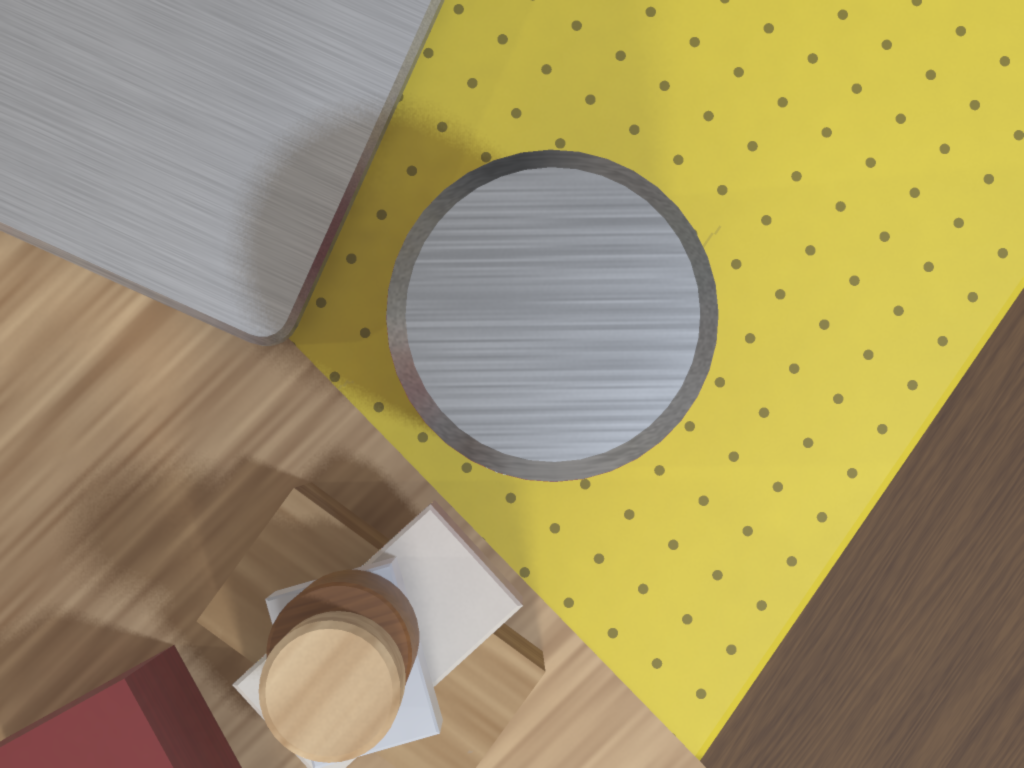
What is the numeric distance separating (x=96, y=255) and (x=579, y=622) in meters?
0.152

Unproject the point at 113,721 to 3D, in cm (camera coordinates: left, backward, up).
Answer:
(8.8, -47.2, -7.4)

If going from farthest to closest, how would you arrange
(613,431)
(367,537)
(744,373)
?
1. (744,373)
2. (367,537)
3. (613,431)

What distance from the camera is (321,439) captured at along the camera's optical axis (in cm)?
54.3

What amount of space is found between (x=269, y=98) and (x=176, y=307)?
0.186 ft

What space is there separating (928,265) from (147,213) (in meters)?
0.197

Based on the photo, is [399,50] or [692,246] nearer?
[692,246]

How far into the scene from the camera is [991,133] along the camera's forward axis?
1.786 ft

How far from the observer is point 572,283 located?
422 mm

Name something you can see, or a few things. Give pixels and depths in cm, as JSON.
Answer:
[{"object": "cylinder", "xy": [332, 687], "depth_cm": 39.3}]

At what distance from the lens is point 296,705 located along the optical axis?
0.393 m

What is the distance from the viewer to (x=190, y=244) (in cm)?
53.2

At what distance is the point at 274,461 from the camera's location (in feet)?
1.781

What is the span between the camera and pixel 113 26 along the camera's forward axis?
0.532 m

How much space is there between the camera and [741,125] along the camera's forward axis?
544 mm

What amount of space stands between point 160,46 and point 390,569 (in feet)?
0.525

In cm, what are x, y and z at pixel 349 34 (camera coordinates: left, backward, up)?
(4.0, -53.2, 8.7)

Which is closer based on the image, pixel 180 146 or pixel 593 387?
pixel 593 387
